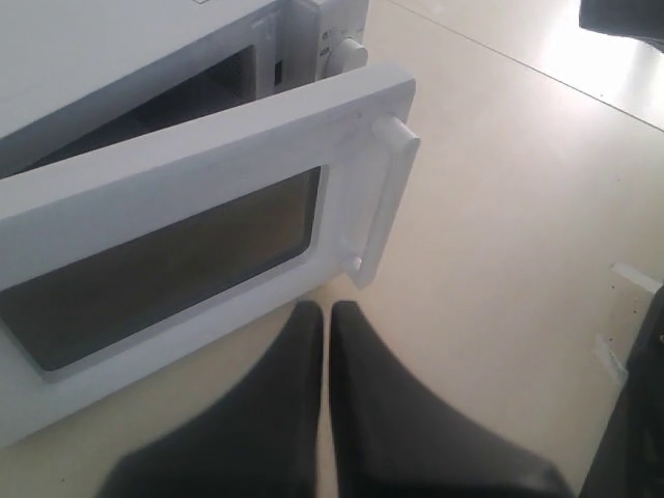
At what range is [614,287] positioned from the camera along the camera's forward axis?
56.9 cm

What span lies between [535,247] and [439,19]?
48.8 centimetres

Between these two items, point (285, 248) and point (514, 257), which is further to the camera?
point (514, 257)

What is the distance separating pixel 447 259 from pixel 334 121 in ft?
0.98

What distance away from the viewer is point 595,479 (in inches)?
17.28

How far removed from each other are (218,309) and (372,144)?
0.19 meters

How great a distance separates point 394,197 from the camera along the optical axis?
38.3 cm

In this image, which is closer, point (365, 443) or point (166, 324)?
point (365, 443)

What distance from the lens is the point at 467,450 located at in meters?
0.06

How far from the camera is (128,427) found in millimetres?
436

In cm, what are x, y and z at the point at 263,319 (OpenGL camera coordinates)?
(-6.7, -9.3, -51.0)

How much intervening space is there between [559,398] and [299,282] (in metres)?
0.27

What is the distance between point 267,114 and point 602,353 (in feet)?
1.39

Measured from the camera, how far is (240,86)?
44.3 cm

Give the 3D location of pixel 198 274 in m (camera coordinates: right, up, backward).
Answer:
(-0.098, -0.036, -0.383)

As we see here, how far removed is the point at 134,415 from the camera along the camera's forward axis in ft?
1.45

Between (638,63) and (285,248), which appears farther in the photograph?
(638,63)

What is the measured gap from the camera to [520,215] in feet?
2.05

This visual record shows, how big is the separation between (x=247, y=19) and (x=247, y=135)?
0.12m

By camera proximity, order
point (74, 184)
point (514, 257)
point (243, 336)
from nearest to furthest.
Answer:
point (74, 184) → point (243, 336) → point (514, 257)

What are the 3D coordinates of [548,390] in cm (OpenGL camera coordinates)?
(20.7, -15.6, -48.9)

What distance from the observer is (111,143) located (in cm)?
32.8

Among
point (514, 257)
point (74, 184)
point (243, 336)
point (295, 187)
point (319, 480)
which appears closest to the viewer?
point (74, 184)
